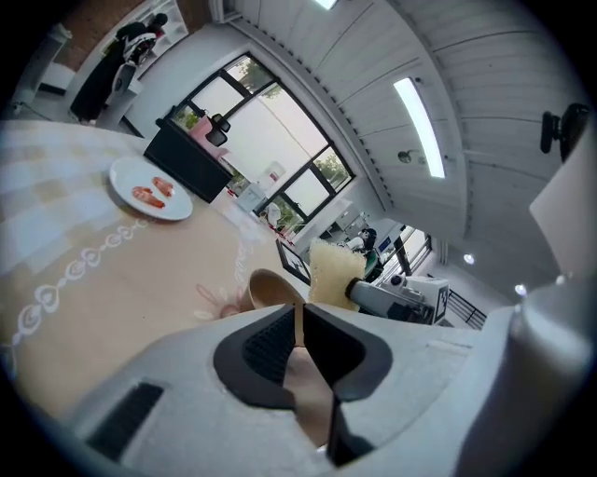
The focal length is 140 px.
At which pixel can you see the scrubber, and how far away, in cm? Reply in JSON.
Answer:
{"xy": [334, 274], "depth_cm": 14.3}

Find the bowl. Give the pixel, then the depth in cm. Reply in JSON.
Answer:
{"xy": [268, 289], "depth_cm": 20.2}

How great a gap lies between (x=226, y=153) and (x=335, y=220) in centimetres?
251.9

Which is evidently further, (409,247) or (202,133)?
(409,247)

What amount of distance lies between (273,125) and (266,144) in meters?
0.450

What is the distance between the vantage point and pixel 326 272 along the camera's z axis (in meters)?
0.143

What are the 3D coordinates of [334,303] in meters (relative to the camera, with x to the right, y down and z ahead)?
(0.039, 0.074, 0.143)

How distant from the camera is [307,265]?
0.664 m

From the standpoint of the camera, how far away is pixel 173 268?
0.413 ft

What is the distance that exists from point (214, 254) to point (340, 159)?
3505mm

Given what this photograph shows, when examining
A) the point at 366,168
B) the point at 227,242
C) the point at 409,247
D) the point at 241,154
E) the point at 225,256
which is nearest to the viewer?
the point at 225,256

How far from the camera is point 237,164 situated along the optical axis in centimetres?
252.2

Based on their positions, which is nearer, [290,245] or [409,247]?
[290,245]

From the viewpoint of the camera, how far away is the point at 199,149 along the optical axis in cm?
25.1

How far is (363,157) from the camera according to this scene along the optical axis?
8.805 feet

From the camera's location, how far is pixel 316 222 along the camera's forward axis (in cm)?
310.1

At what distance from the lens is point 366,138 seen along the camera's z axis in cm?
235.0

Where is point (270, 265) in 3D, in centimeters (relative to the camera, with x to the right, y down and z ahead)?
(-7.5, 8.0, 35.6)

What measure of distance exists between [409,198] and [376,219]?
3.465 ft
